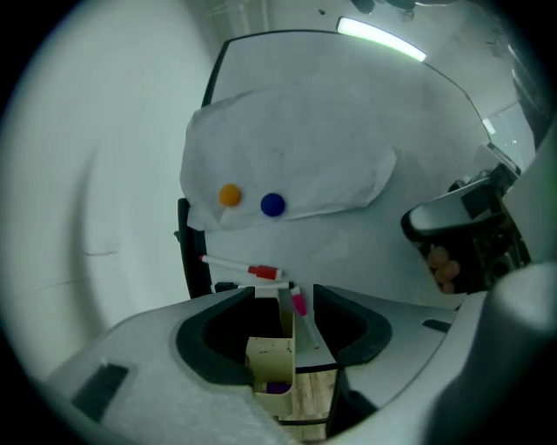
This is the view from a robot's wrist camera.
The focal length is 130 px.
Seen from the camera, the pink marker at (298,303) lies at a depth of 0.15 m.
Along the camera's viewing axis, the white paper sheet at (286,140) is 0.15 m out.
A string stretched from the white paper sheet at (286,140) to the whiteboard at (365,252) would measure 0.18 m.
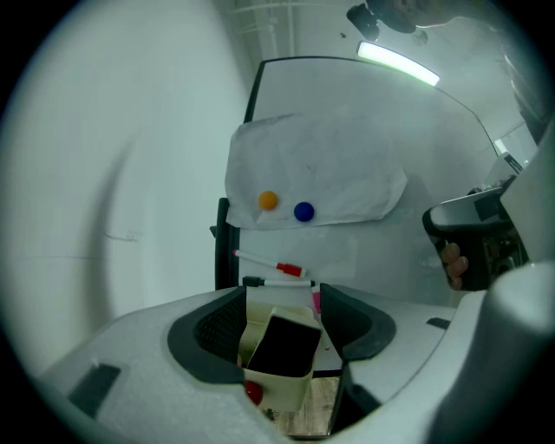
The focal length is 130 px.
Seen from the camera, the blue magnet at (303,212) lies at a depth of 0.19 m.
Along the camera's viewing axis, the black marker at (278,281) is 0.18 m out.
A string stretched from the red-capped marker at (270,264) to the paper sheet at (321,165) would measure 0.17 m.
